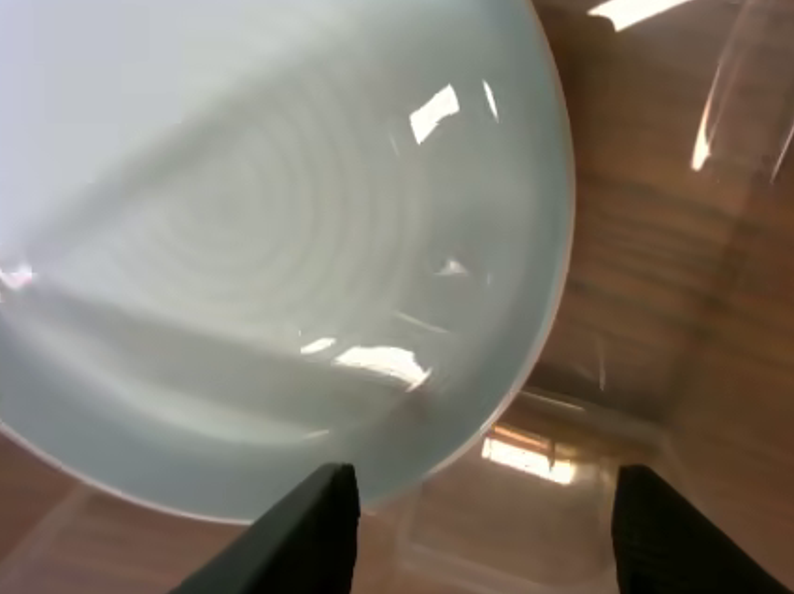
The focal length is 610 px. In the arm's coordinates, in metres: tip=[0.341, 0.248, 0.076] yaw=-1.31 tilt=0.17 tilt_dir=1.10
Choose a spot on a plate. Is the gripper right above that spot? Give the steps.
Plate: pixel (228, 142)
Going straight down, the gripper lands at: (506, 342)
Offset right in the image ~ -0.072 m
Offset up in the image ~ 0.047 m
Image right, in the arm's axes = (cos(yaw), sin(yaw)) = (cos(-1.31), sin(-1.31)) = (0.258, -0.966)
Image up, in the arm's axes = (-sin(yaw), cos(yaw)) = (0.966, 0.258)
Move = offset right * image right + offset up * image up = -0.072 * (0.258, -0.966) + 0.047 * (0.966, 0.258) = (0.027, 0.082) m
New position = tip + move = (0.341, 0.248) + (0.027, 0.082) = (0.368, 0.330) m
Length of the move = sqrt(0.027**2 + 0.082**2) = 0.086 m
Lined up (within 0.02 m)? 0.086 >= 0.02, so no
